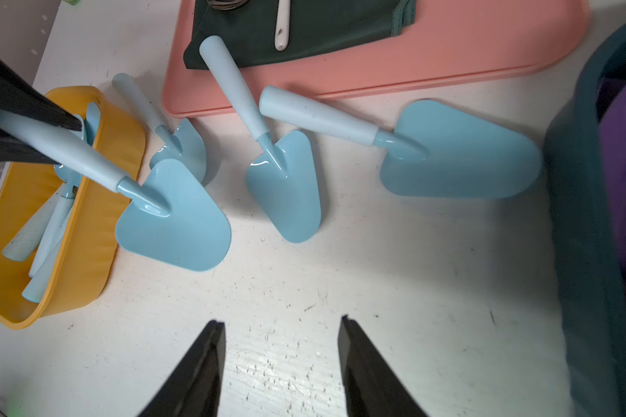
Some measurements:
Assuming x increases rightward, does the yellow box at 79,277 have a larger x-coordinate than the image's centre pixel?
no
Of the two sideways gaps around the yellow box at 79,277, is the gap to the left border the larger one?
no
